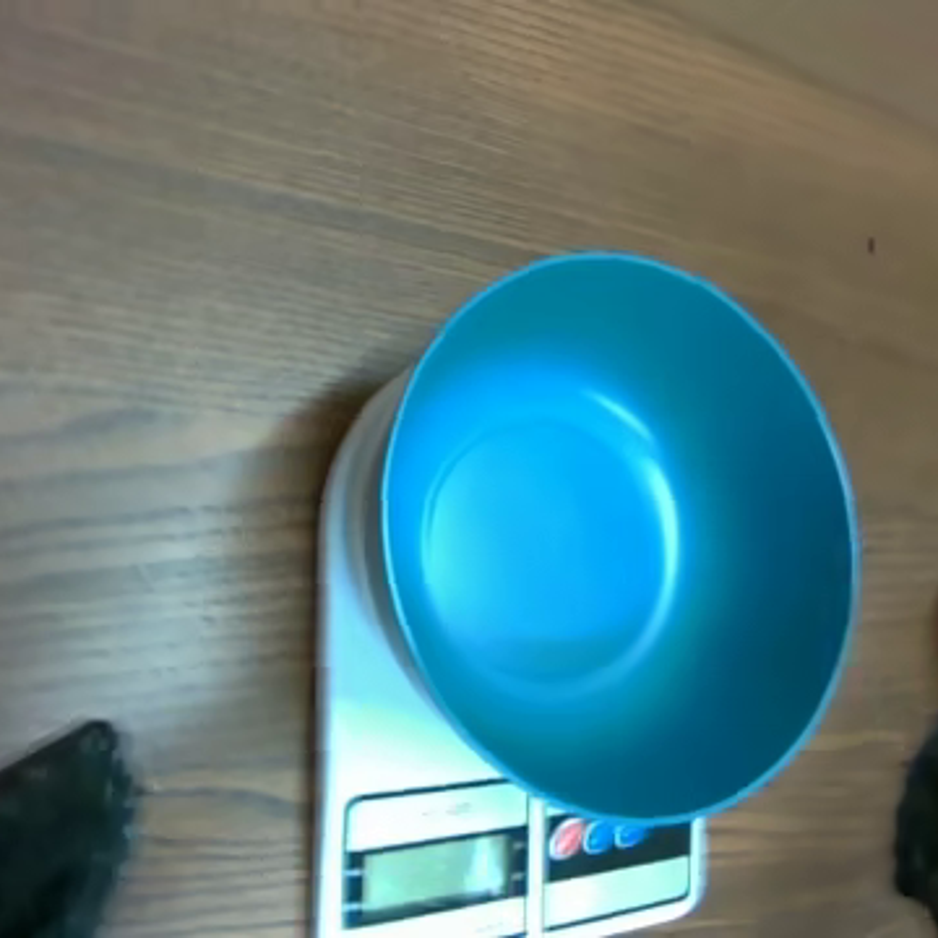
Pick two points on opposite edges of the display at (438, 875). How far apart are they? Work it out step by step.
Actual size ≈ 5.1 cm
Edges: (362, 886), (509, 865)
Apparent size = √((509 − 362)² + (886 − 865)²) = 148 px
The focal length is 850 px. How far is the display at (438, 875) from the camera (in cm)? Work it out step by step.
Depth = focal length × actual size ÷ apparent size = 850 × 5.1 ÷ 148 = 29.3 cm
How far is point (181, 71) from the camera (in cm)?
31.2
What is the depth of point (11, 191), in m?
0.28
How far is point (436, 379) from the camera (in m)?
0.25
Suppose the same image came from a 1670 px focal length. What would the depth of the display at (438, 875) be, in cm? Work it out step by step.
Depth = focal length × actual size ÷ apparent size = 1670 × 5.1 ÷ 148 = 57.5 cm
